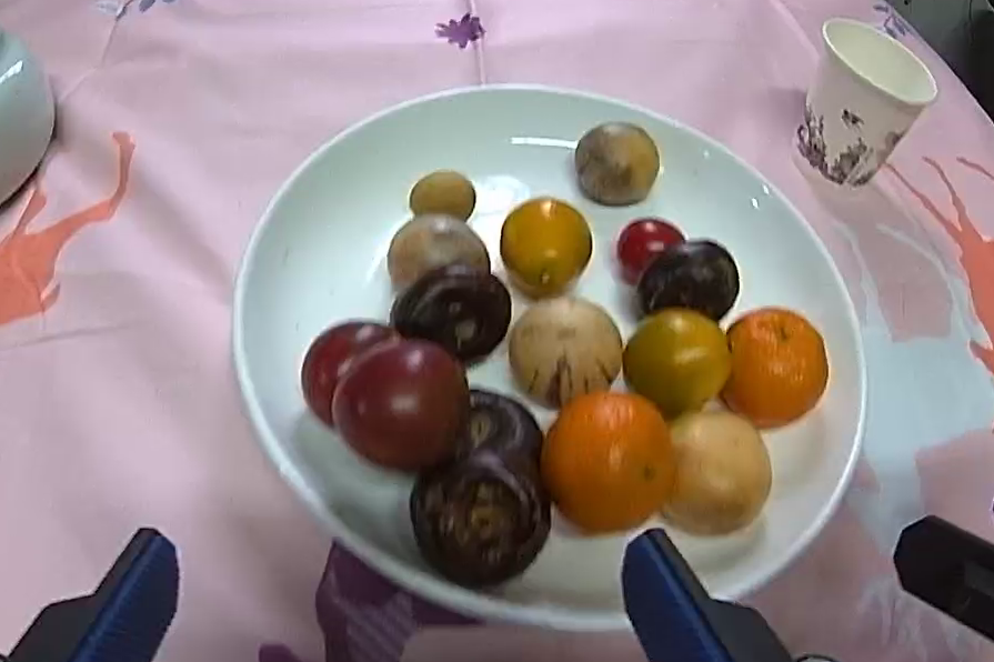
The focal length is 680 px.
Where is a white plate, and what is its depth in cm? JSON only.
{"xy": [314, 261], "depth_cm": 28.5}
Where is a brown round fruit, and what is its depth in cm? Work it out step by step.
Pixel: (566, 347)
Opposite edges: (512, 369), (618, 328)
Size in the image = sqrt((618 - 512)**2 + (369 - 328)**2) = 114 px
Real size ~ 4.1 cm
Depth = focal length * real size / size in the image = 680 * 4.1 / 114 = 24.5 cm
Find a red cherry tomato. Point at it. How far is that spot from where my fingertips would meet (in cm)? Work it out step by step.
Where the fingertips would meet: pixel (397, 532), depth ~ 13.1 cm
Red cherry tomato: pixel (327, 342), depth ~ 23.2 cm
Ahead = object depth - fingertip depth = 23.2 - 13.1 = 10.1 cm
Right of the fingertips ~ -2.4 cm
Down from the fingertips ~ -3.9 cm
Total distance = sqrt(ahead**2 + right**2 + down**2) = sqrt(10.1**2 + (-2.4)**2 + (-3.9)**2) = 11.1 cm
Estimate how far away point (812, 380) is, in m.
0.224
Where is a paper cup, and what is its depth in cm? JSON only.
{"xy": [870, 91], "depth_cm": 26.2}
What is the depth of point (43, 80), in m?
0.332
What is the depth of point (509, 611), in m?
0.189
